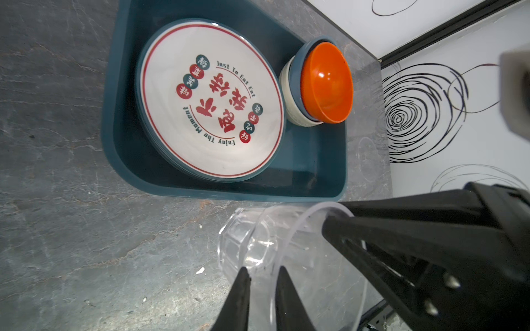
Should you shift left or right to be lined up with the dark teal plastic bin at (304, 175)?
Right

How far ahead along the tool axis is the orange bowl at (326, 83) from the TCP?
About 28.2cm

Please give the horizontal and the vertical move that line up the jaws with the orange bowl at (326, 83).
Right 11.3cm; up 6.7cm

What's the along-axis gap between the gripper tips and the dark teal plastic bin at (304, 175)?
About 26.6cm

